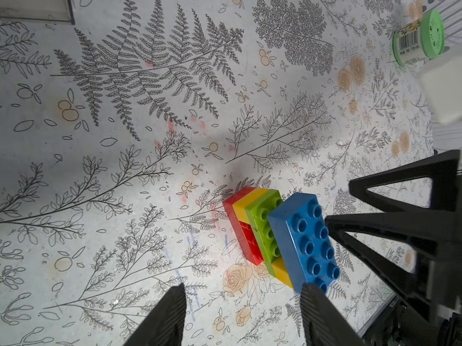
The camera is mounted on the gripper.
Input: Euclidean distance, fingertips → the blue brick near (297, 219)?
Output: Approximately 0.059 meters.
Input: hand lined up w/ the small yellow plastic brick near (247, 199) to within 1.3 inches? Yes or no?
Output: Yes.
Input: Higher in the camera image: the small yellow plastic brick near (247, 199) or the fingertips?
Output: The small yellow plastic brick near (247, 199).
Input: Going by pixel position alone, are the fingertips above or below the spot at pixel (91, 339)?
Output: Above.
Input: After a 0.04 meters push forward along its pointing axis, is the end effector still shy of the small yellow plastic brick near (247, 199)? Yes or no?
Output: Yes.
